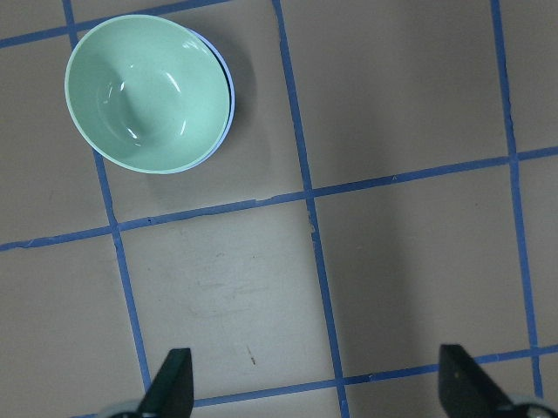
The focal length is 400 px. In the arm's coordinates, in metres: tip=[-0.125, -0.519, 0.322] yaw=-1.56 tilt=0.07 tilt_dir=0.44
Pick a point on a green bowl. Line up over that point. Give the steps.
Green bowl: pixel (146, 86)
Going straight down, the gripper lands at: (301, 243)
Error right in the picture: about -0.174 m
Error up in the picture: about 0.186 m
Picture right, in the arm's axes = (cos(yaw), sin(yaw)) = (cos(-1.56), sin(-1.56)) = (0.011, -1.000)
Picture up, in the arm's axes = (-sin(yaw), cos(yaw)) = (1.000, 0.011)
Move = error right * picture right + error up * picture up = -0.174 * (0.011, -1.000) + 0.186 * (1.000, 0.011) = (0.184, 0.176) m
Target = tip + move = (-0.125, -0.519) + (0.184, 0.176) = (0.059, -0.343) m
Length of the move = sqrt(0.184^2 + 0.176^2) = 0.255 m
Lined up before the move (within 0.02 m)? 0.255 >= 0.02, so no
